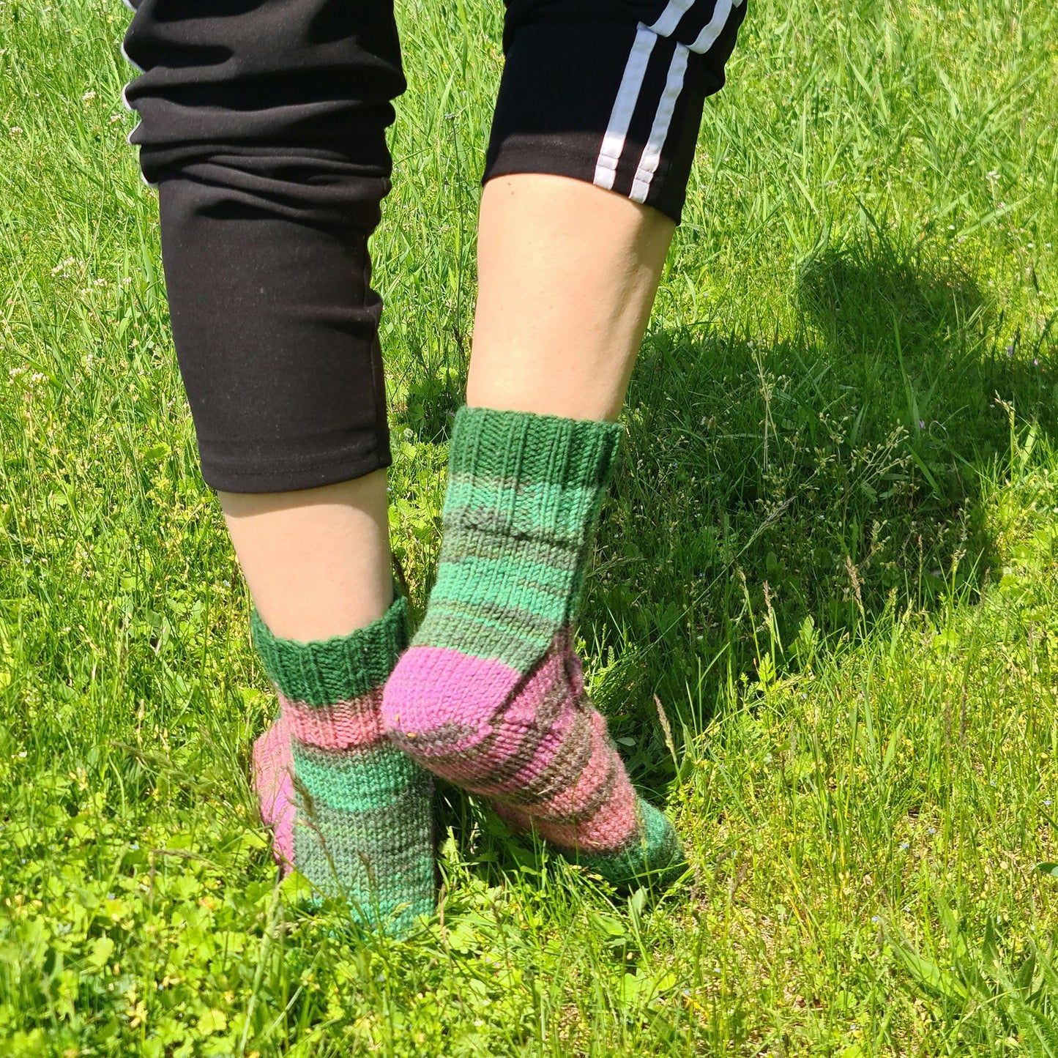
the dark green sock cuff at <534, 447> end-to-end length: 9.5 cm
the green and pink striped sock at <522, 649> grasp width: 10.6 cm
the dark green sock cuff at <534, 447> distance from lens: 105.7 cm
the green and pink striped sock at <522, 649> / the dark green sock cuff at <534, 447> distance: 11.9 cm
